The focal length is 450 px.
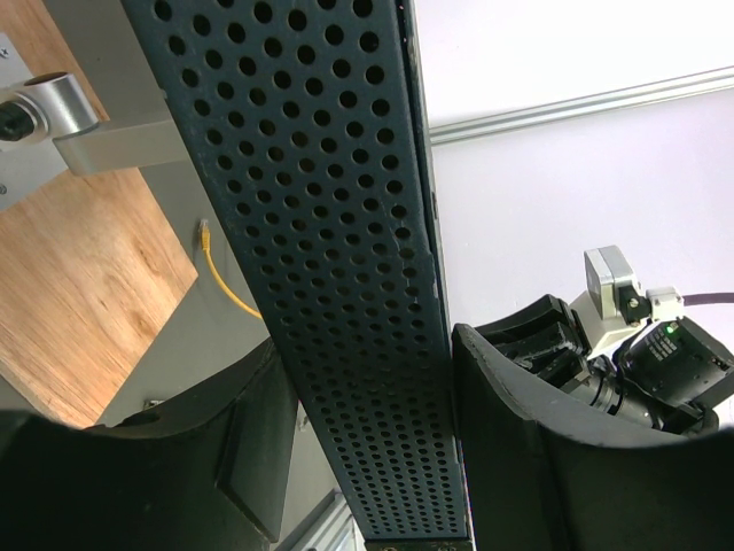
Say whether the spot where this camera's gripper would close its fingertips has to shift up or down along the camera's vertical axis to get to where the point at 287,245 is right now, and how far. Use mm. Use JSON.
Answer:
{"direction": "up", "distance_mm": 26}

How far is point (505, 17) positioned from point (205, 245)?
0.653 m

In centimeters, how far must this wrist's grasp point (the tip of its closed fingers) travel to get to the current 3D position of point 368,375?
3.4

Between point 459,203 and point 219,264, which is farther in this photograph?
point 459,203

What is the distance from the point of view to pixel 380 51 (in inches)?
2.75

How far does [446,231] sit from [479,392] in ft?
2.827

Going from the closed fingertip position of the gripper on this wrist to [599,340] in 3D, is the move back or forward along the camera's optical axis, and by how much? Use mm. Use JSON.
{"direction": "forward", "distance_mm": 179}

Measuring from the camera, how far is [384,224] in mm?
89

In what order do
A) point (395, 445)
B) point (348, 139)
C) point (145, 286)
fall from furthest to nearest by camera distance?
1. point (145, 286)
2. point (395, 445)
3. point (348, 139)

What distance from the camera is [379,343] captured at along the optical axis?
4.32 inches

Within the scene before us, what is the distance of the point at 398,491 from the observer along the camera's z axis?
15.2 centimetres

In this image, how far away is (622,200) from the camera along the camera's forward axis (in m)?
0.884

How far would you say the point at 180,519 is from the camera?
0.209 ft

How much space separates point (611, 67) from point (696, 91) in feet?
0.595

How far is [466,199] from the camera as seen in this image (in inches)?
37.17

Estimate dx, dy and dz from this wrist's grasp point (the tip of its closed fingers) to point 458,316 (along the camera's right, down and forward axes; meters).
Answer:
(0.175, 0.063, 0.778)

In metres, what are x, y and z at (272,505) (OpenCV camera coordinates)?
(-0.024, 0.055, 0.108)

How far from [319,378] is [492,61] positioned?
0.882 meters

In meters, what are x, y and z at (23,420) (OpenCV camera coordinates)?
(-0.030, 0.012, 0.038)

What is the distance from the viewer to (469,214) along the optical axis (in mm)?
941

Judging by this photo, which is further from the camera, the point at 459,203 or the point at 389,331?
the point at 459,203

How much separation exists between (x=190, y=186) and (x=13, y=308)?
271 mm

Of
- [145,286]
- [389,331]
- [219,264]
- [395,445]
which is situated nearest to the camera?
[389,331]

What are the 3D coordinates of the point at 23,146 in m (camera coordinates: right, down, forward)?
(-0.259, -0.096, 0.328)

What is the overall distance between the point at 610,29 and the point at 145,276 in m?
0.849

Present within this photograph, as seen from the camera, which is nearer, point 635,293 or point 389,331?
point 389,331

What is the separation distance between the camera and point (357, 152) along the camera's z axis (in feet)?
0.268
